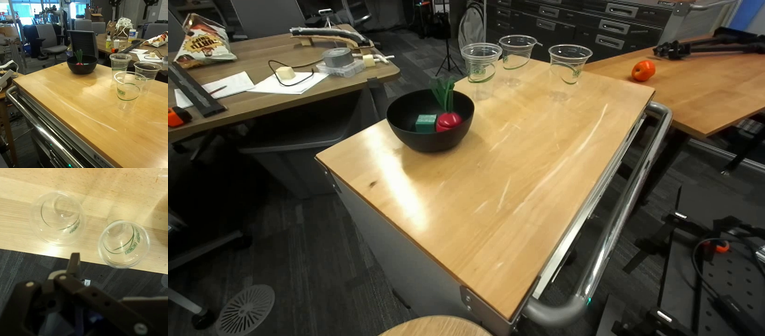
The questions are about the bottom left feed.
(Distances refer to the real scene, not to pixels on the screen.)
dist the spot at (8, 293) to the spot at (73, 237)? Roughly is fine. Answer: Approximately 1223 millimeters.
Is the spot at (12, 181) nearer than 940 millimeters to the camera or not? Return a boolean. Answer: true
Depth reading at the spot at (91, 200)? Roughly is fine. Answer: 384 millimeters or so.
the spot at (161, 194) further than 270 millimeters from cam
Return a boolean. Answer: true
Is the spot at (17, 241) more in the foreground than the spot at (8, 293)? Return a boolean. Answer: true
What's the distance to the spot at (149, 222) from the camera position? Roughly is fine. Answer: I'd say 395 millimeters.
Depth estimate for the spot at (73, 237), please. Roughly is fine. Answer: Depth: 422 millimeters.
